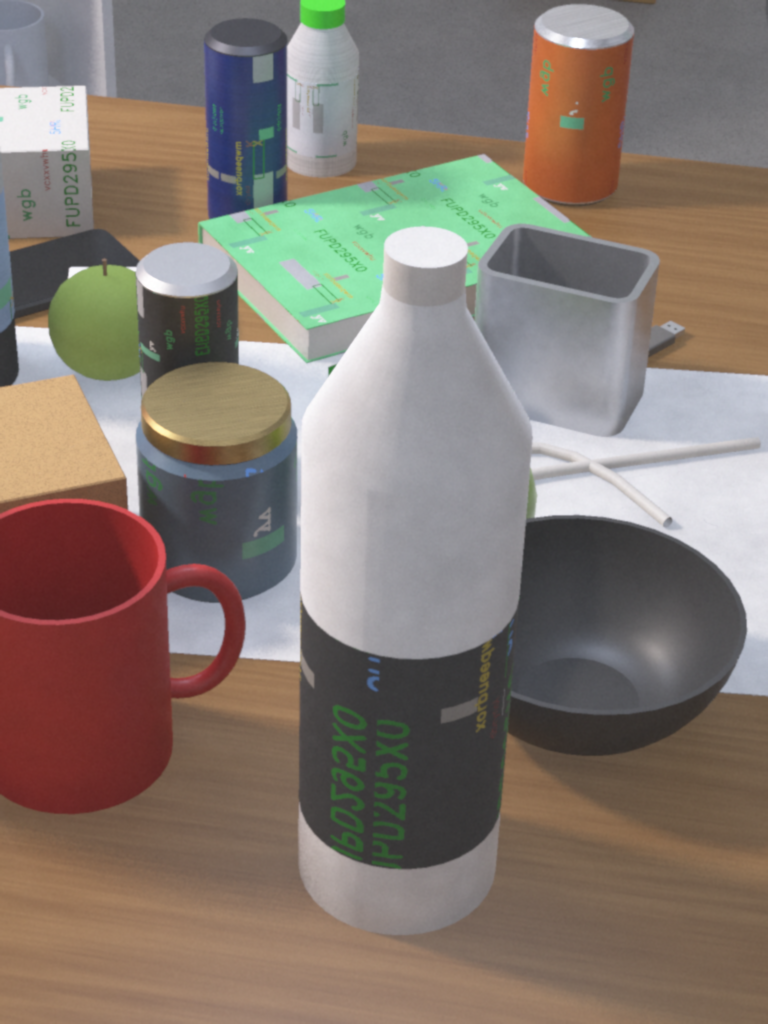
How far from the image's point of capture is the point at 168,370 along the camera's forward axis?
43.36 inches

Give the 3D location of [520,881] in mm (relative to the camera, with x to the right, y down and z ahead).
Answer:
(60, 163, 929)

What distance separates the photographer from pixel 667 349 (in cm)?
129.4

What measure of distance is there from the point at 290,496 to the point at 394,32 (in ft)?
7.288

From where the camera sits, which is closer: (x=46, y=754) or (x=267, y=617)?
(x=46, y=754)

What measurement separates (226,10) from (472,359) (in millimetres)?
2564

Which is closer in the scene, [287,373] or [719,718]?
[719,718]

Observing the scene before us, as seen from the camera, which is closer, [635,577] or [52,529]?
[52,529]

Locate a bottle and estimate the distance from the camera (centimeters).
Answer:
(409, 603), 79.4 centimeters

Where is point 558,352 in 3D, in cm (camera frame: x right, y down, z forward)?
(9.9, -9.1, 119.2)

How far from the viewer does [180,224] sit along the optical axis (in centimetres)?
140.4

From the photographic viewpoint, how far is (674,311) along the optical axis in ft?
4.369

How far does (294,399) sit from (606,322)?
193 mm

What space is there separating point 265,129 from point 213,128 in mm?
35

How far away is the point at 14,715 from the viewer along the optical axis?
0.924 meters

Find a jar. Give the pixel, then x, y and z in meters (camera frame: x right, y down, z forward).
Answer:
(220,474), at (-0.080, -0.018, 1.027)

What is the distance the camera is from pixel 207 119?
1.358 metres

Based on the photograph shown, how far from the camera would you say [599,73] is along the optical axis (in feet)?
4.529

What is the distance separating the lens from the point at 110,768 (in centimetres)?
94.5
